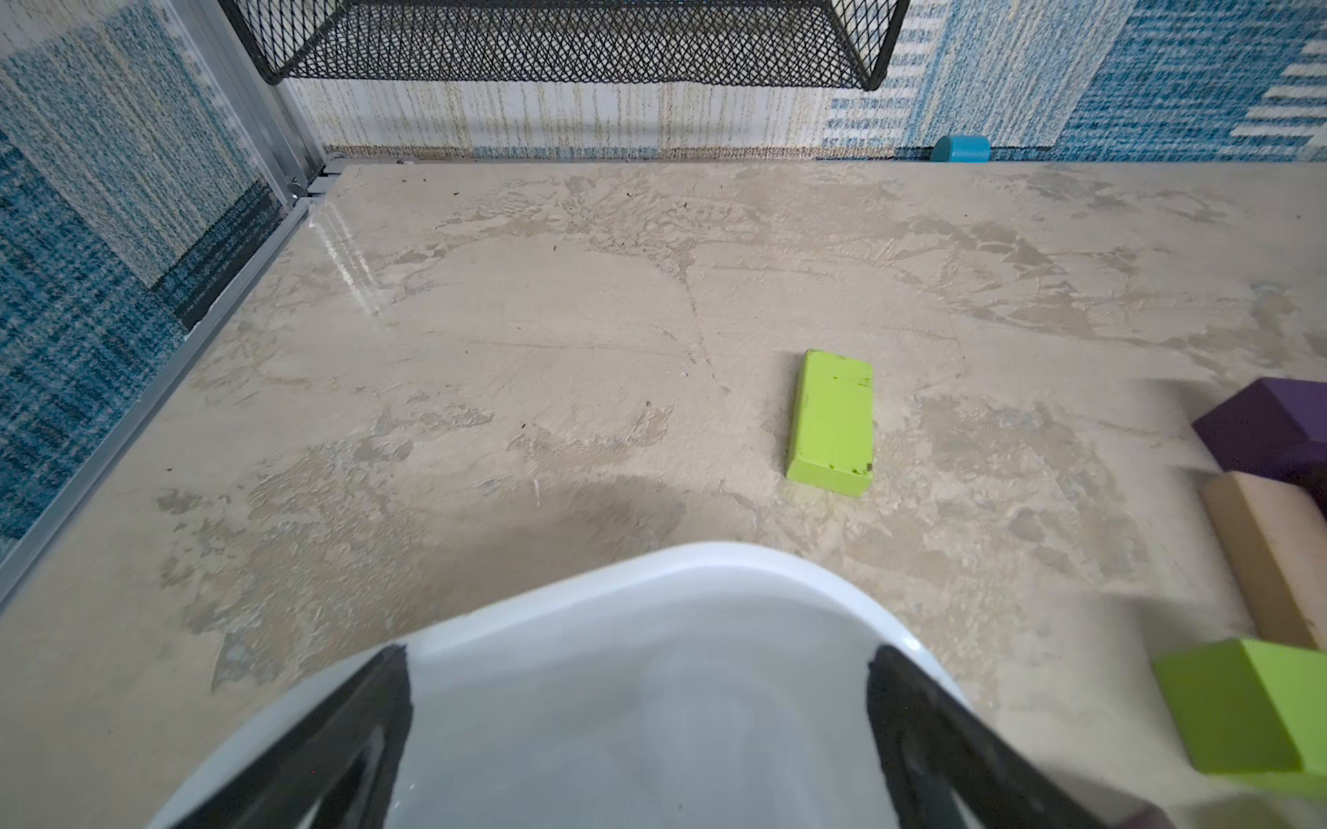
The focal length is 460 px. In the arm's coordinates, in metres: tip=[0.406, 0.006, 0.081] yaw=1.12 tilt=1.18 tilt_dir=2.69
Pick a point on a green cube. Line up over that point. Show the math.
Green cube: at (831, 410)
Spot straight below the gripper: (642, 713)
Error right in the image ≈ 0.078 m
Error up in the image ≈ 0.098 m
Image right, in the arm's axes = (cos(yaw), sin(yaw)) = (cos(1.12), sin(1.12)) = (0.436, 0.900)
Image up, in the arm's axes = (-sin(yaw), cos(yaw)) = (-0.900, 0.436)
Move = error right · image right + error up · image up = 0.078 · (0.436, 0.900) + 0.098 · (-0.900, 0.436) = (-0.054, 0.113) m
Target = tip + move = (0.406, 0.006) + (-0.054, 0.113) = (0.352, 0.119) m
Length of the move = √((-0.054)² + 0.113²) = 0.125 m
Already lined up (within 0.02 m)? 0.125 ≥ 0.02, so no
